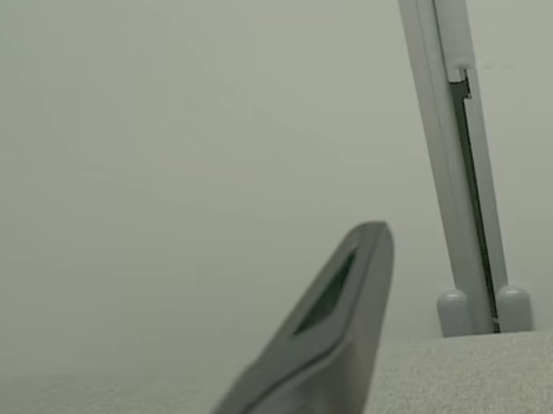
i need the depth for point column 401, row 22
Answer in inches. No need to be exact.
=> Around 28 inches.
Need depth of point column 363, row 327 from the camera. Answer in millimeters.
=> Around 92 millimeters.
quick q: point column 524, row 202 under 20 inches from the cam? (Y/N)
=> N.
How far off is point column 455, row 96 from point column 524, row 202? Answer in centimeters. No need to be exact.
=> Around 14 centimeters.
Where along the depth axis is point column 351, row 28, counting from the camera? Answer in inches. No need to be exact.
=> Around 29 inches.
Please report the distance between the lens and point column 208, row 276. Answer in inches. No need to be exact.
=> Around 36 inches.
